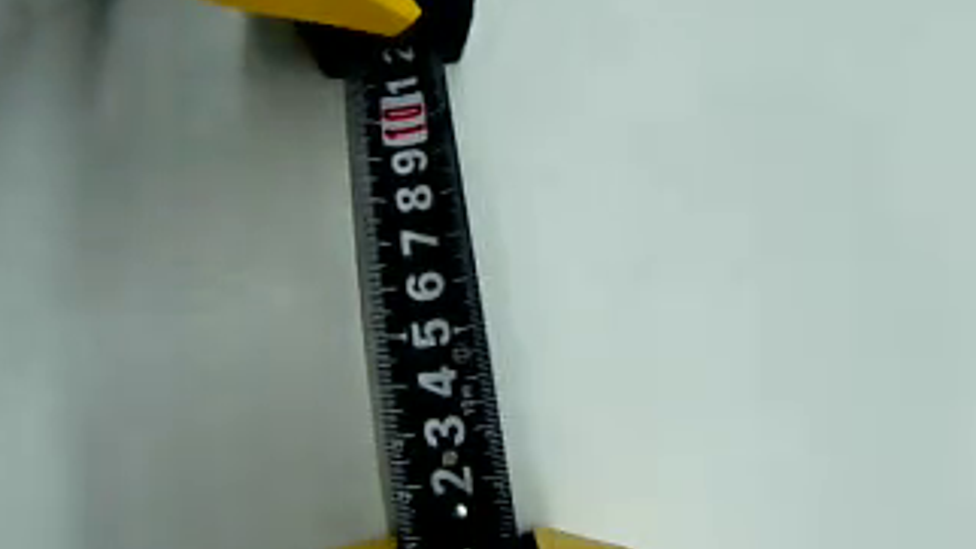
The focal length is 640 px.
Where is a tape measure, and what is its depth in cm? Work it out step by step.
Location: (434, 386)
Endpoints: (368, 328), (481, 310)
Size in the image = √((481 - 368)² + (328 - 310)²) = 114 px
True size ≈ 2.3 cm
Distance = focal length · true size / size in the image = 640 · 2.3 / 114 = 12.9 cm
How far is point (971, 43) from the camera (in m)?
0.17
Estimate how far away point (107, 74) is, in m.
0.17
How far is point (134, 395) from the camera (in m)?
0.14
